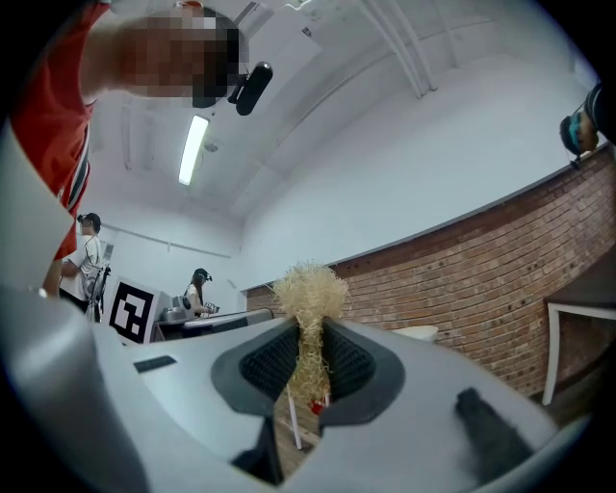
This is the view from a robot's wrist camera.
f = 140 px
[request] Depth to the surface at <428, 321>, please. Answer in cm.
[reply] 77
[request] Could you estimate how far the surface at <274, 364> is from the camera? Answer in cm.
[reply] 7
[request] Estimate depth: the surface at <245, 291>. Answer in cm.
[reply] 277
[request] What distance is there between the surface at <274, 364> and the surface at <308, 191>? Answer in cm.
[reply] 195
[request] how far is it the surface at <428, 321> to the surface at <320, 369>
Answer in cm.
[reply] 114
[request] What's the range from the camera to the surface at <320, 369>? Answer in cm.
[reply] 9
